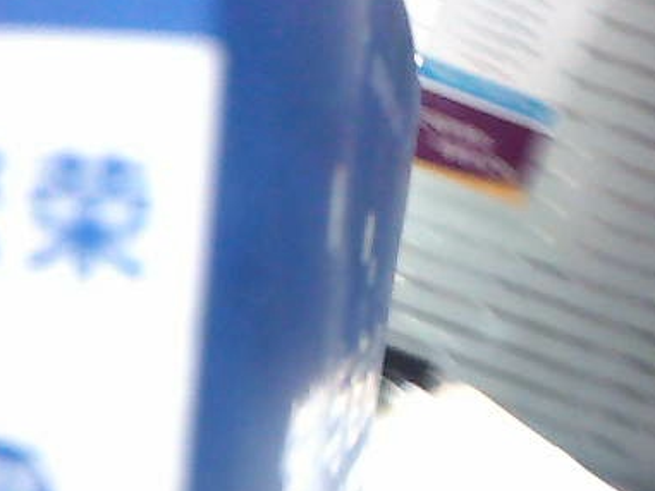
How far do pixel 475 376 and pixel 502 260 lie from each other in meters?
0.305

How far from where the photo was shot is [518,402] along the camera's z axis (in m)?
1.955

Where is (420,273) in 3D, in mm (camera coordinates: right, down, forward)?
(235, 72, 1970)

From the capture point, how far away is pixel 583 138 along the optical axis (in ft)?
6.043

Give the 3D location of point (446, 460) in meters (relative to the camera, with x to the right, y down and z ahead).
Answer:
(0.063, 0.115, 0.408)

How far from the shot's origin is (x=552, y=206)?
6.185 ft

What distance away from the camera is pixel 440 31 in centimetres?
184.1

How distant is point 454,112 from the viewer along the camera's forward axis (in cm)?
188.5

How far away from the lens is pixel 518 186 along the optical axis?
74.63 inches

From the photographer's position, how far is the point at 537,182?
1.884 metres

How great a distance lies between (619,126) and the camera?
1.821 meters

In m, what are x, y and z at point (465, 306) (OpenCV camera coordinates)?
(0.345, 0.153, 1.949)

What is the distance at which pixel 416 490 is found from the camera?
0.399m
